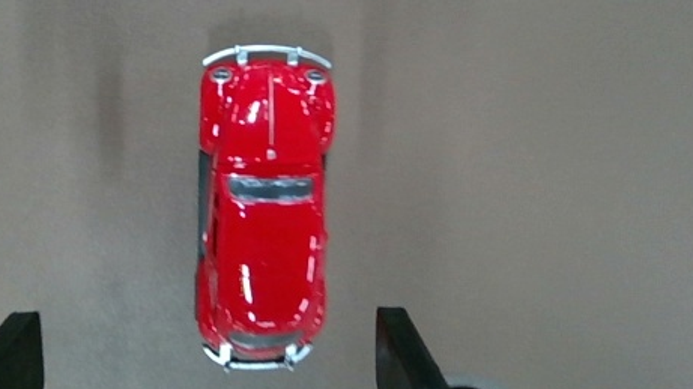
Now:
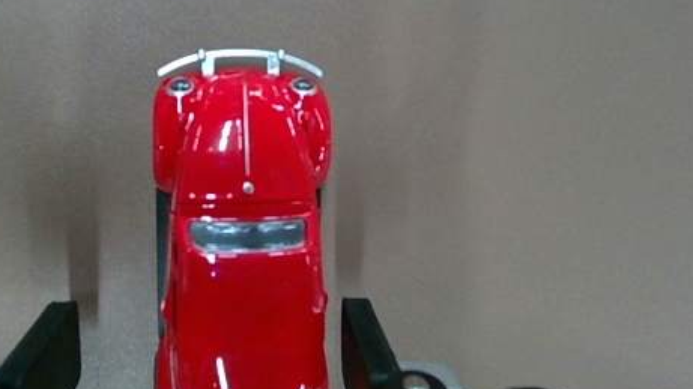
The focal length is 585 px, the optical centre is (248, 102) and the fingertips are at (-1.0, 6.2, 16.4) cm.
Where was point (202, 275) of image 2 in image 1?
[235, 217]
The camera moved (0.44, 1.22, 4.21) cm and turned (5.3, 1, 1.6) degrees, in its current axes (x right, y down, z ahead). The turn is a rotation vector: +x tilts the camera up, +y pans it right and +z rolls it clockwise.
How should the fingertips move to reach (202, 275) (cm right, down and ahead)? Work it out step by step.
Same point in image 1: (235, 217)
Lens distortion: small
With the camera's turn undone = (235, 217) rotated by (-5.3, -1, -1.6) degrees = (228, 275)
Disparity in x = 228 - 202 = 26 px
Pixels from centre = 228 - 248 = -20 px
Depth = (focal length * move right - pixels from centre * move ahead) / disparity = (585 * 0.44 - (-20) * 4.21) / 26 = (257.4 - (-84.2)) / 26 = 341.6 / 26 = 13.1 cm
Right of the camera = (x - centre x) * depth / focal length = (202 - 248) * 13.1 / 585 = -1.0 cm
Down from the camera = (y - centre y) * depth / focal length = (275 - 102) * 13.1 / 585 = 3.9 cm
From the fingertips = (right, down, depth) - fingertips = (-1.0, 3.9, 13.1) - (-1.0, 6.2, 16.4) = (0.0, -2.3, -3.3) cm
Between the fingers? no
